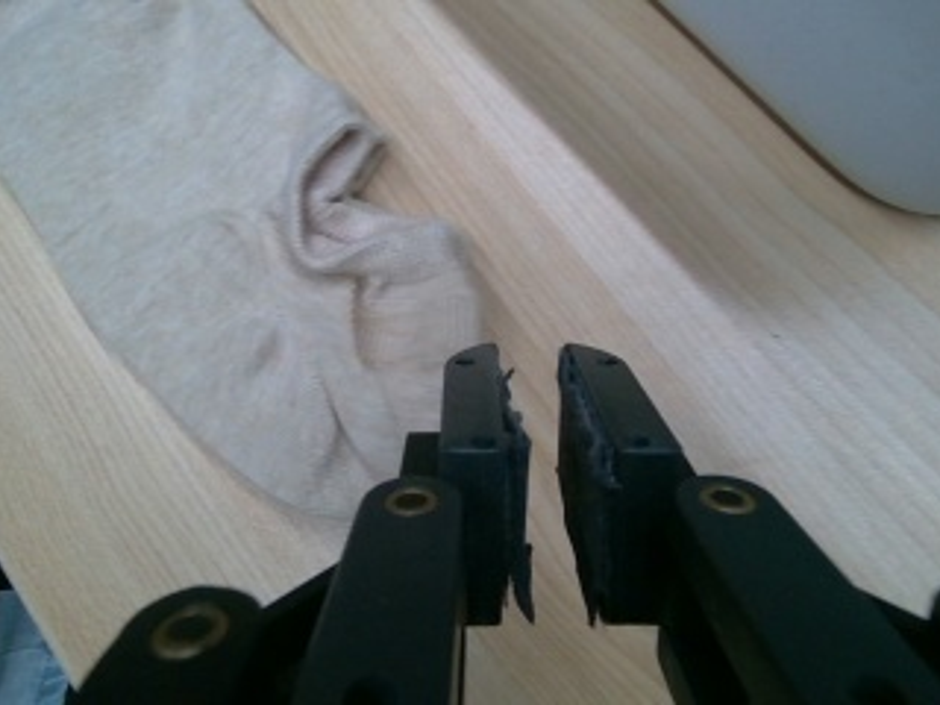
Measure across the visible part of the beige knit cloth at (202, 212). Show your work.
Actual span ≈ 9.0 cm
Edge pixels: (88, 322), (334, 85)
Apparent span = √((334 - 88)² + (322 - 85)²) = 342 px
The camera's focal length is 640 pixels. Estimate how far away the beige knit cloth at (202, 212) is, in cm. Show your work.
Distance = focal length × actual span / apparent span = 640 × 9.0 / 342 = 16.8 cm
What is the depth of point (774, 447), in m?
0.149
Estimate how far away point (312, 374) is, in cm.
15.8
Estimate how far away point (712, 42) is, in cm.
16.2
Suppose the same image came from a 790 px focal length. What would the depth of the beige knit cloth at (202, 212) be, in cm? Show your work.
Distance = focal length × actual span / apparent span = 790 × 9.0 / 342 = 20.8 cm
